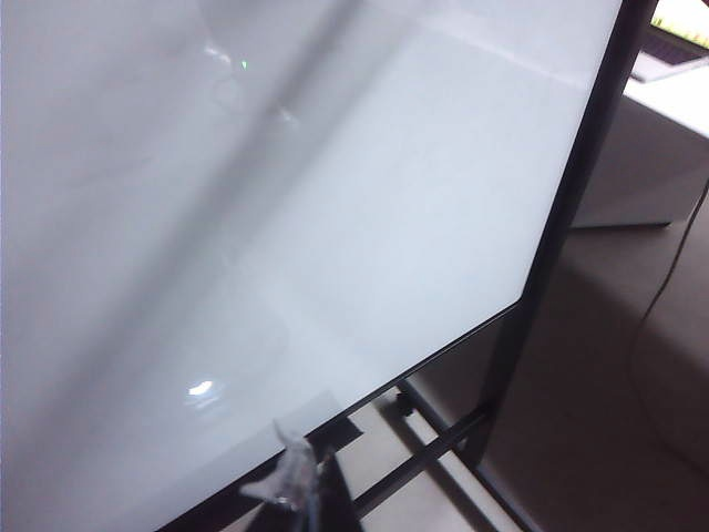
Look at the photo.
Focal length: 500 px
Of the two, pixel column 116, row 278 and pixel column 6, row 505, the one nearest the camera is pixel column 116, row 278.
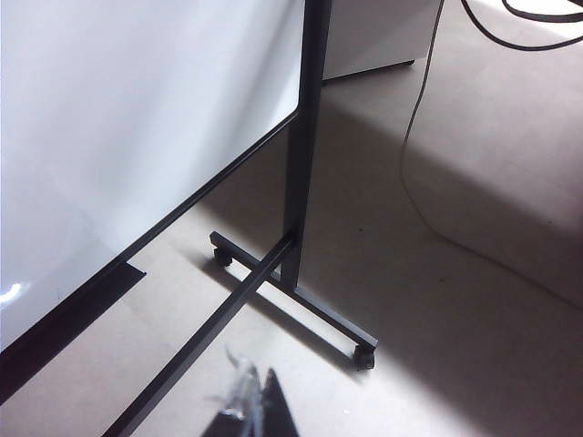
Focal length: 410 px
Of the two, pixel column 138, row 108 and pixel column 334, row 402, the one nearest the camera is pixel column 138, row 108.
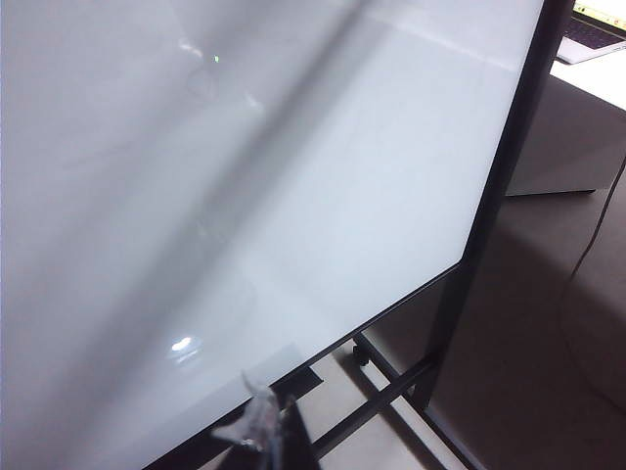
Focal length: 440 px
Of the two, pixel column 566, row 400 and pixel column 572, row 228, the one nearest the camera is pixel column 566, row 400.
